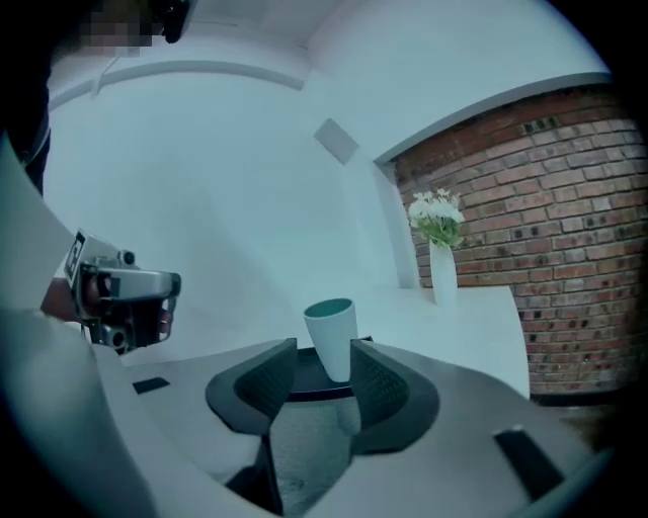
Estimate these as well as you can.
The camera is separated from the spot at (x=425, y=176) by 61.2 cm.
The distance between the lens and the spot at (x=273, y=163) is 55.3 cm.
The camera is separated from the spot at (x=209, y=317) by 38.9 cm.
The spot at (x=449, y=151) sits 48.9 cm from the camera.
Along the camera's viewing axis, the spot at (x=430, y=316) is 36.0 cm out.
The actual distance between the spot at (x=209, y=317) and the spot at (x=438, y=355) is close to 59.6 cm.
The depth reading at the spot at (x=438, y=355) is 21.9 cm.
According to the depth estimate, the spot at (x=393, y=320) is 40.9 cm from the camera.
